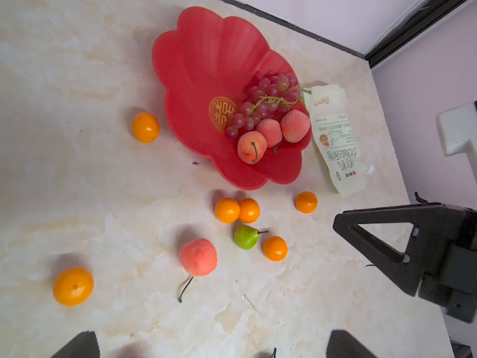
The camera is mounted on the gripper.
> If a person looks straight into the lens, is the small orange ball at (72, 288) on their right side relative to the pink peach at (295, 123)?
yes
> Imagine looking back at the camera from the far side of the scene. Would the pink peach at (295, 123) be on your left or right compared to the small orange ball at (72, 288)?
left
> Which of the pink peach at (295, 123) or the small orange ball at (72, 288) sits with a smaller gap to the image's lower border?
the small orange ball
